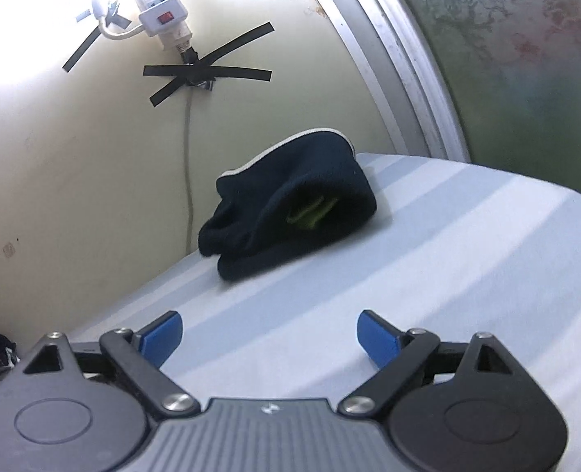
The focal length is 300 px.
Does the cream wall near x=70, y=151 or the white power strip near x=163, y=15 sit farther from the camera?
The cream wall
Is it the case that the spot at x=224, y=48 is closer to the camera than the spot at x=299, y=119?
Yes
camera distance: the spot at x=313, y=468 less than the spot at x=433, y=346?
Yes
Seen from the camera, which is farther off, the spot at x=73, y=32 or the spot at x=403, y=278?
The spot at x=73, y=32
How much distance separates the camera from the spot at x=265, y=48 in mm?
438 millimetres
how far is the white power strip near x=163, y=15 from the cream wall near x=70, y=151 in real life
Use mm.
284 millimetres
